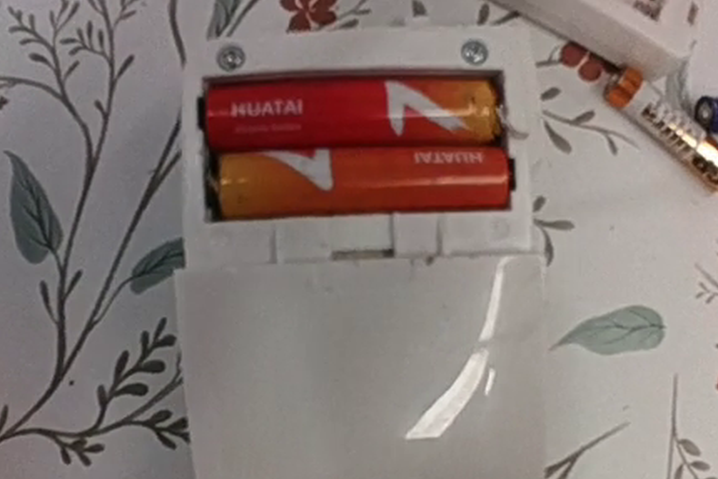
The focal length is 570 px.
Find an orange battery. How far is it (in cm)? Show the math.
Position in the image: (328, 179)
Opposite edges: (214, 187), (508, 175)
Span in the image = sqrt((508 - 214)^2 + (187 - 175)^2) = 294 px
True span: about 4.2 cm
Depth = focal length * true span / span in the image = 570 * 4.2 / 294 = 8.1 cm
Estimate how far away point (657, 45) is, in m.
0.114
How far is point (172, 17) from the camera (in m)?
0.129
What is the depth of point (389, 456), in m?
0.080
